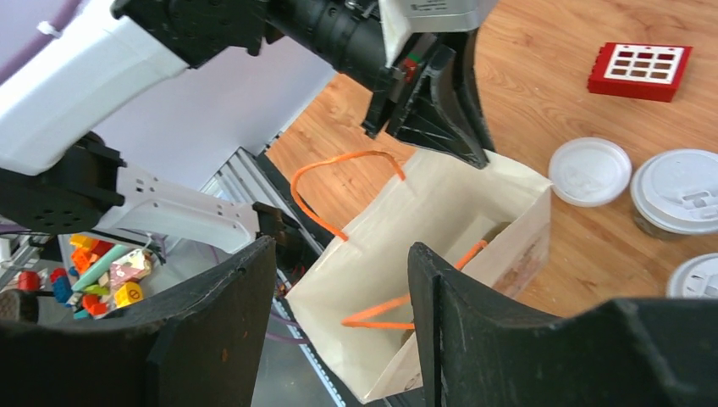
Q1. Before grasping the bag at pixel x=442, y=205, should you move the gripper right?
[A] Yes
[B] No
A1. [A]

Q2. Does the TCP fall short of the bag at pixel x=442, y=205 after 20 cm along its heading?
[A] Yes
[B] No
A2. [B]

